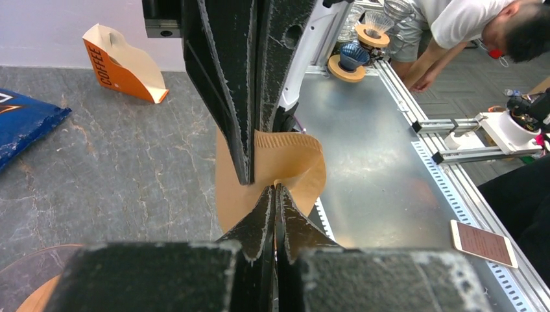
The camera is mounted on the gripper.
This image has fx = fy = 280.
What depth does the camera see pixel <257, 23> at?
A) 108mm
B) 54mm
A
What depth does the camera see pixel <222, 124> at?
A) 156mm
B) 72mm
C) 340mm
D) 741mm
A
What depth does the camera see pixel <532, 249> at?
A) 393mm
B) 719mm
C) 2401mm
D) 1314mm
B
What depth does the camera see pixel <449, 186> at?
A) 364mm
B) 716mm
B
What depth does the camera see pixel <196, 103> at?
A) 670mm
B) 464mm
A
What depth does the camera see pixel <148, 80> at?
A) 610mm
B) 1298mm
A
